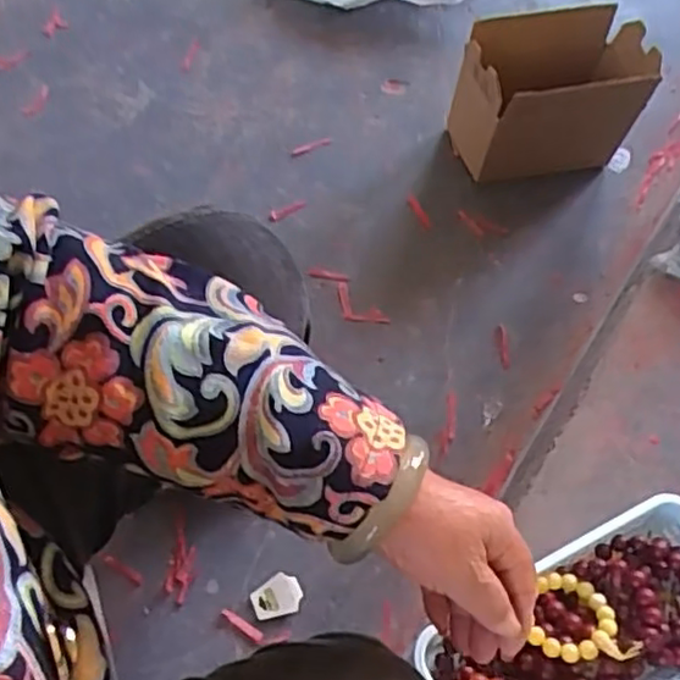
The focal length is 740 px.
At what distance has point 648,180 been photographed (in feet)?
3.38

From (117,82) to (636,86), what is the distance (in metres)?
0.73

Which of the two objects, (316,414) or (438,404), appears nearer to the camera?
(316,414)

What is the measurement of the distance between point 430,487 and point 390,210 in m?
0.68

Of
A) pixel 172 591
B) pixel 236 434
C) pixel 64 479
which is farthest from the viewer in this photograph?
pixel 172 591

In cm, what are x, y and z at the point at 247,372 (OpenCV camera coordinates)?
(-4.4, 1.6, 35.2)

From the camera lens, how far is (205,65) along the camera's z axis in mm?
1166

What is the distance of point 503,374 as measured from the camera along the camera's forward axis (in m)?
0.92

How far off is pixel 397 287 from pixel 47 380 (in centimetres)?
64.7

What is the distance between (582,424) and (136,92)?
2.669ft

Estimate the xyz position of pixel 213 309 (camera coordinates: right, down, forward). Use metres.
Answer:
(-0.065, -0.016, 0.380)

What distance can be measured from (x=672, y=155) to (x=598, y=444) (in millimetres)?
553

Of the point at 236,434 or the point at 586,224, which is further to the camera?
the point at 586,224

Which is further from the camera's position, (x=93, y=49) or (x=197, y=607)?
(x=93, y=49)

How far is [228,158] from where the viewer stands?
1057mm

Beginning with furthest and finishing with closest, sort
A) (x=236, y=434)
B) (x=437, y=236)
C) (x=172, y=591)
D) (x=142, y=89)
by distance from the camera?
(x=142, y=89) → (x=437, y=236) → (x=172, y=591) → (x=236, y=434)

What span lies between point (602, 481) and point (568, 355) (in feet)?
0.87

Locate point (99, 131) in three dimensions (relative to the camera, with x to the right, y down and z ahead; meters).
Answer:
(-0.346, -0.300, 1.070)

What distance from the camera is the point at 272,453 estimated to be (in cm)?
34.9

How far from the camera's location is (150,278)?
1.199ft

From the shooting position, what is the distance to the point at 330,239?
3.277 ft

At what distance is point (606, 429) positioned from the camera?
69.5 cm

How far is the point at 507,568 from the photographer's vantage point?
0.39m
